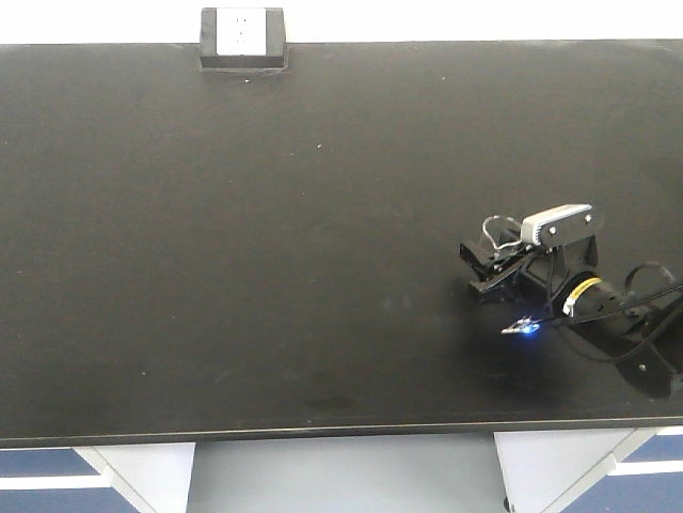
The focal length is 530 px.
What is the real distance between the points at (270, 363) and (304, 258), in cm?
15.3
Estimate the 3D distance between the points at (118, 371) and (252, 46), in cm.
61.9
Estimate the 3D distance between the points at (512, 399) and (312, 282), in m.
0.262
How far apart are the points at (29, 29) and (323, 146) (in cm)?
62.1
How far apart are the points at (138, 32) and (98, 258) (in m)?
0.538
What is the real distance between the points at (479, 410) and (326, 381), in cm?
16.2
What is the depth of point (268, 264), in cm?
65.6
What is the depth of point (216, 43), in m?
0.930
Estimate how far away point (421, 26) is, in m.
0.995
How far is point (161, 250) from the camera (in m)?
0.667
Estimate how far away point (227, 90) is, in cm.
90.7
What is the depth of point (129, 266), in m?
0.662
